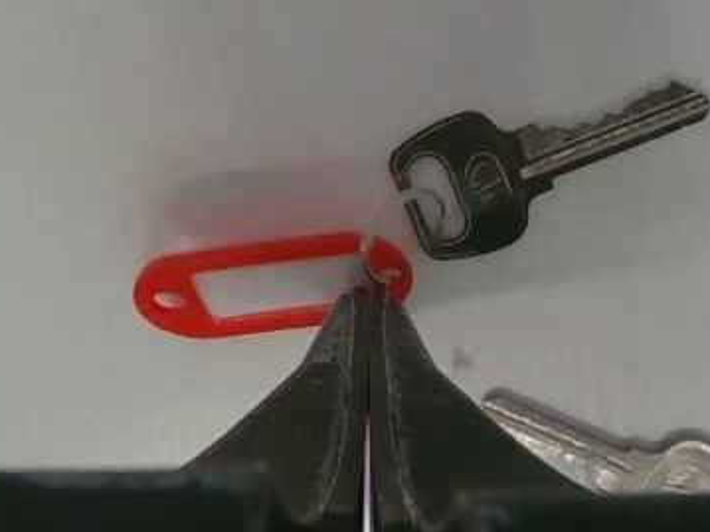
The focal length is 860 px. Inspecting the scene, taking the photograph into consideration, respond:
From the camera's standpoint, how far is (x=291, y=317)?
15.9 cm

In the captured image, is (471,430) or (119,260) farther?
(119,260)

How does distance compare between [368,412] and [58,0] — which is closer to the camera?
[368,412]

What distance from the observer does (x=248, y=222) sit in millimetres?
155

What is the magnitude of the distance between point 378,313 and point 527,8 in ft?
0.181

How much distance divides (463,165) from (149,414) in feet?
0.259

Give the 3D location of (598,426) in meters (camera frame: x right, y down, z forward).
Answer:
(0.046, 0.030, 0.161)

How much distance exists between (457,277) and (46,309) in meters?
0.079

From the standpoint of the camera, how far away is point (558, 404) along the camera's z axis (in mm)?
160

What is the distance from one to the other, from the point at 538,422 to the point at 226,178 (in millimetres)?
74

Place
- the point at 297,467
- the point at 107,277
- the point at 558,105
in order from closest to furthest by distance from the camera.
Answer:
the point at 297,467 → the point at 558,105 → the point at 107,277

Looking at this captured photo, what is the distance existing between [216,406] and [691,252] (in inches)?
3.66

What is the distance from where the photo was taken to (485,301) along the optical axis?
15.5cm

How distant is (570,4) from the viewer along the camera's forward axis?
13.6cm

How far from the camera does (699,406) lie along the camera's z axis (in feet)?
0.517

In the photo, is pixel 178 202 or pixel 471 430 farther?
pixel 178 202

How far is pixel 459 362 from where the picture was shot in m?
0.160

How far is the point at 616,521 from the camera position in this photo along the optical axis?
0.033m

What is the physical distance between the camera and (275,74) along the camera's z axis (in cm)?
14.5

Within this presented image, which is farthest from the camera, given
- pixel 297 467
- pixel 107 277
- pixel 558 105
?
pixel 107 277

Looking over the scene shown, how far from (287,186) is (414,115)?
0.026 metres

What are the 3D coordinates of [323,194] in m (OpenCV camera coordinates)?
(-0.006, -0.013, 0.151)

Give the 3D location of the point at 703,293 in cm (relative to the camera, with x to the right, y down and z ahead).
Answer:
(6.2, 0.5, 15.0)
